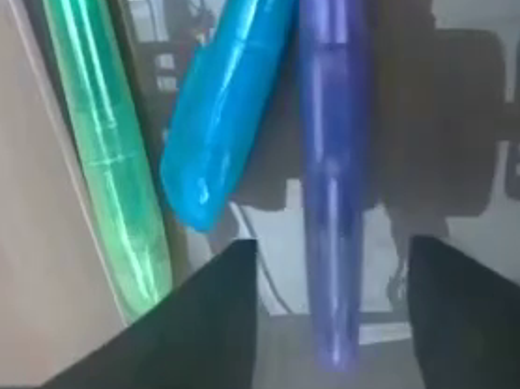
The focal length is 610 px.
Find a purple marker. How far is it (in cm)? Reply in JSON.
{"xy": [332, 137], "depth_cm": 10.7}
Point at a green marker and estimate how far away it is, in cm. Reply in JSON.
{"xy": [92, 118], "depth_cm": 11.4}
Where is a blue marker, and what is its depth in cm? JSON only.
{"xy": [247, 25], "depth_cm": 10.4}
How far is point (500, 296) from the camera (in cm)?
8.0
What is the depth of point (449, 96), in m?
0.119
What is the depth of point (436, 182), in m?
0.125
